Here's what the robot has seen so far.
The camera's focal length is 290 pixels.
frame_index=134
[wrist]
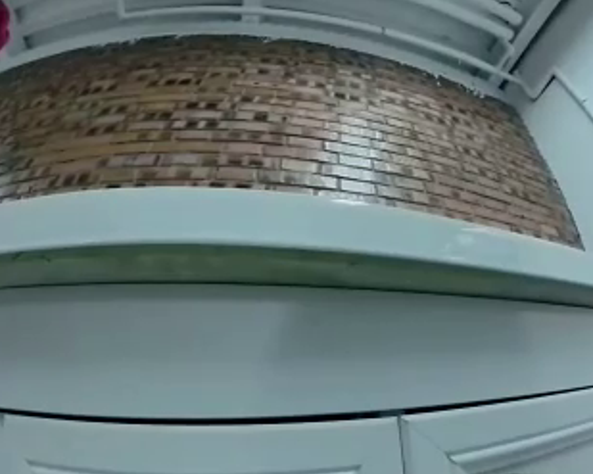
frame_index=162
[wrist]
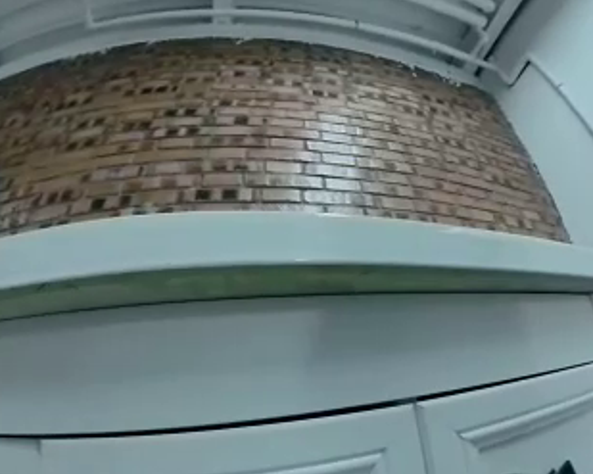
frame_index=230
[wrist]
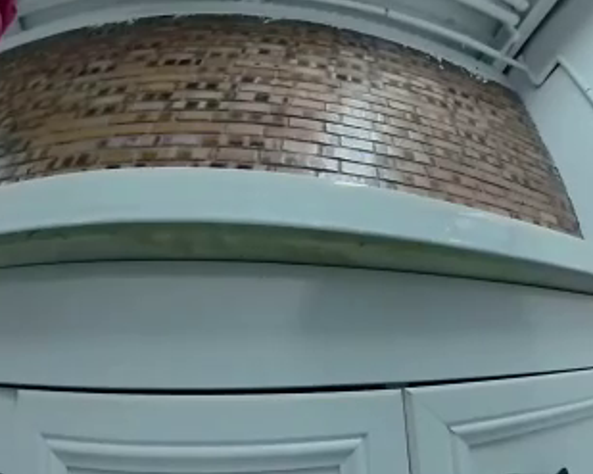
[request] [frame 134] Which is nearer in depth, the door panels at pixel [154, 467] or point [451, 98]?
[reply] The door panels at pixel [154, 467]
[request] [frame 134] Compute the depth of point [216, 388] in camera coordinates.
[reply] About 16.9 cm
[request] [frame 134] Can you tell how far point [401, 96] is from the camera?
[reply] About 140.2 cm
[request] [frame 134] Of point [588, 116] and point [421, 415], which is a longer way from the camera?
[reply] Point [588, 116]
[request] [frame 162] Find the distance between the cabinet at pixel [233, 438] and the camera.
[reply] About 16.8 cm
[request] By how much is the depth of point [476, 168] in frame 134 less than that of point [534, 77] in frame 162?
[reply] 20.9 cm
